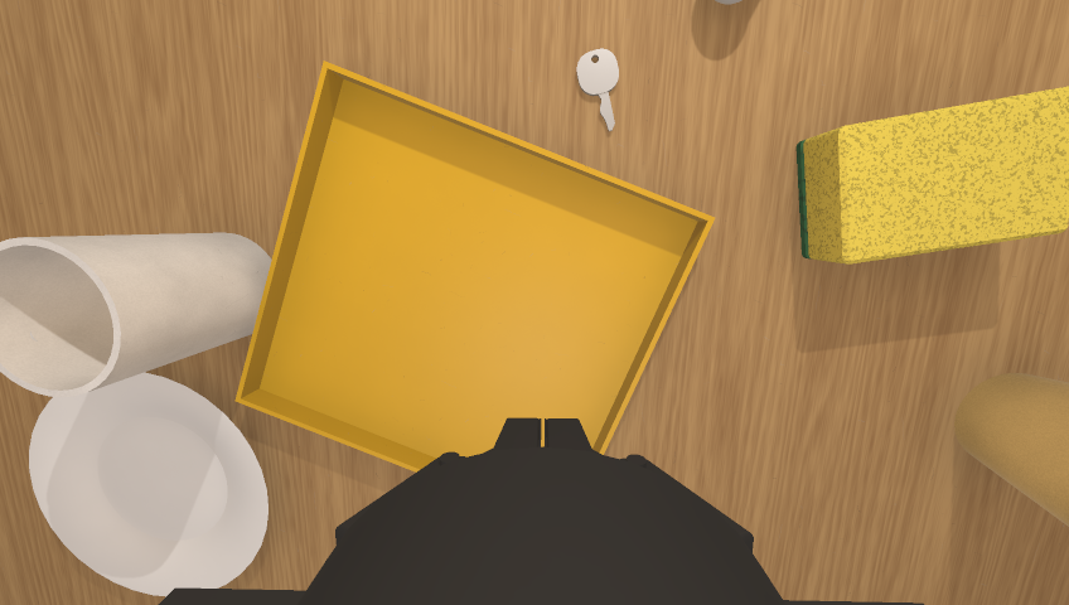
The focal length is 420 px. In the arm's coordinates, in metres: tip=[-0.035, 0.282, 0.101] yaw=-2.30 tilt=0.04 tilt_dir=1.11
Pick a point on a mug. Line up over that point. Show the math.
Mug: pixel (141, 293)
Spot straight below the gripper: (552, 331)
Gap right in the picture ≈ -0.171 m
Gap up in the picture ≈ 0.035 m
Picture right, in the arm's axes = (cos(yaw), sin(yaw)) = (cos(-2.30), sin(-2.30)) = (-0.666, -0.746)
Picture up, in the arm's axes = (-sin(yaw), cos(yaw)) = (0.746, -0.666)
Move = gap right × picture right + gap up × picture up = -0.171 × (-0.666, -0.746) + 0.035 × (0.746, -0.666) = (0.140, 0.104) m
Goal = tip + move = (-0.035, 0.282) + (0.140, 0.104) = (0.105, 0.386) m
Distance to move = √(0.140² + 0.104²) = 0.174 m
Lined up before the move (within 0.02 m)? 0.174 ≥ 0.02, so no
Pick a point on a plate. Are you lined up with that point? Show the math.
Plate: pixel (149, 485)
Spot straight below the gripper: (552, 331)
Gap right in the picture ≈ -0.278 m
Gap up in the picture ≈ -0.114 m
Picture right, in the arm's axes = (cos(yaw), sin(yaw)) = (cos(-2.30), sin(-2.30)) = (-0.666, -0.746)
Picture up, in the arm's axes = (-sin(yaw), cos(yaw)) = (0.746, -0.666)
Move = gap right × picture right + gap up × picture up = -0.278 × (-0.666, -0.746) + (-0.114) × (0.746, -0.666) = (0.100, 0.283) m
Goal = tip + move = (-0.035, 0.282) + (0.100, 0.283) = (0.065, 0.565) m
Distance to move = √(0.100² + 0.283²) = 0.300 m
Lined up (within 0.02 m)? 0.300 ≥ 0.02, so no
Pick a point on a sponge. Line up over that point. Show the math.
Sponge: pixel (937, 179)
Spot straight below the gripper: (552, 331)
Gap right in the picture ≈ 0.175 m
Gap up in the picture ≈ 0.082 m
Picture right, in the arm's axes = (cos(yaw), sin(yaw)) = (cos(-2.30), sin(-2.30)) = (-0.666, -0.746)
Picture up, in the arm's axes = (-sin(yaw), cos(yaw)) = (0.746, -0.666)
Move = gap right × picture right + gap up × picture up = 0.175 × (-0.666, -0.746) + 0.082 × (0.746, -0.666) = (-0.055, -0.185) m
Goal = tip + move = (-0.035, 0.282) + (-0.055, -0.185) = (-0.090, 0.097) m
Distance to move = √((-0.055)² + (-0.185)²) = 0.193 m
Lined up before the move (within 0.02 m)? 0.193 ≥ 0.02, so no
